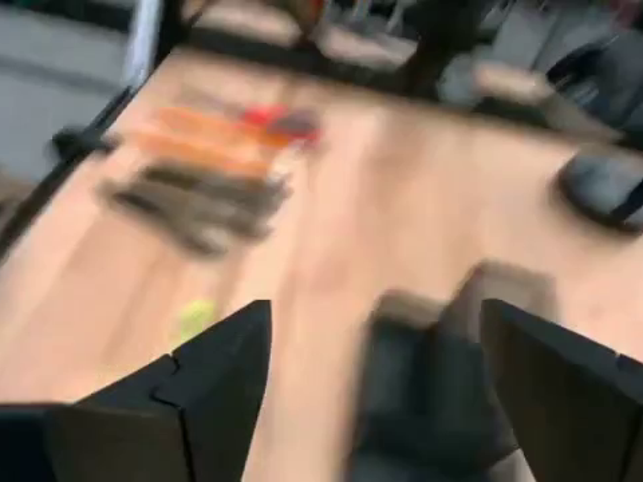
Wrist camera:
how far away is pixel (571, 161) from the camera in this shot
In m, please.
0.541 m
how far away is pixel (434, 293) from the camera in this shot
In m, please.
0.399 m
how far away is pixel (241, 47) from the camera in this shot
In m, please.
0.606 m
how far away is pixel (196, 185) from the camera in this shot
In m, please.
0.435 m
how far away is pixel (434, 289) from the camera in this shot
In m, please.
0.403 m
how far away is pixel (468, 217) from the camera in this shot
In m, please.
0.478 m
